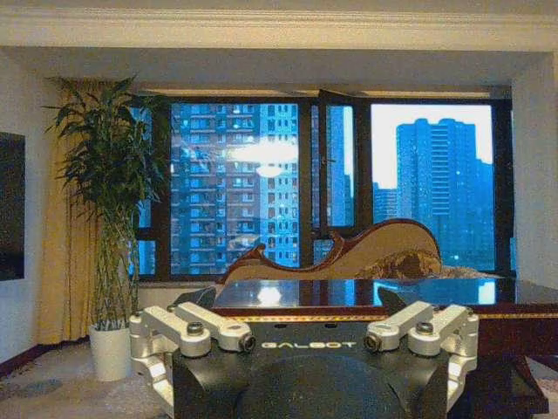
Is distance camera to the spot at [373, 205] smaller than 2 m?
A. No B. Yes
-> A. No
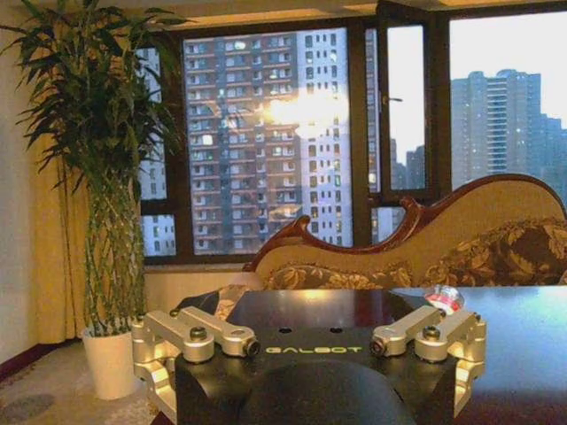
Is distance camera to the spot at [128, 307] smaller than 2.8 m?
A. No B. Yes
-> B. Yes
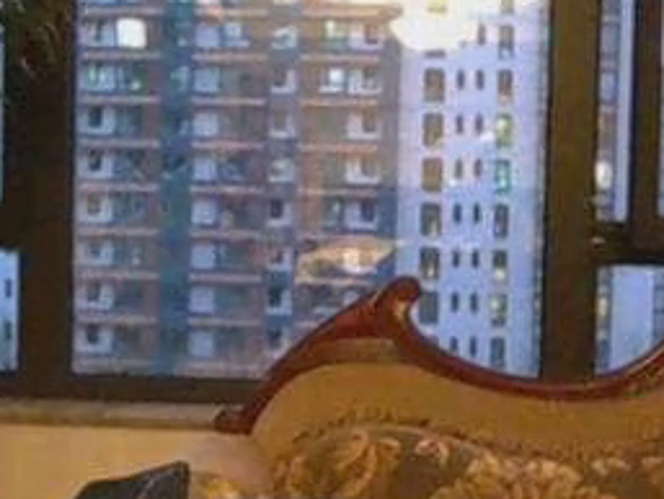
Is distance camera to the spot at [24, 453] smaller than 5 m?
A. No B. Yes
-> B. Yes
